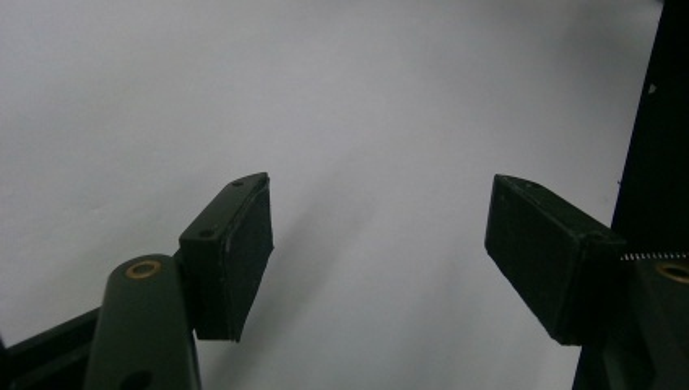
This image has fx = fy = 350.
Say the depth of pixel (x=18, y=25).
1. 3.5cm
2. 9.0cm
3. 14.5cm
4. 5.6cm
3
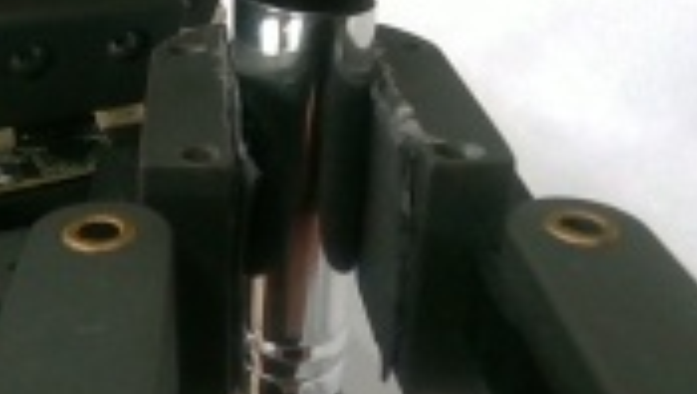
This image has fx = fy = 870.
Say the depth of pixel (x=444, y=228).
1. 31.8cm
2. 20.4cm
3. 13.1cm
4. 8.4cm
4
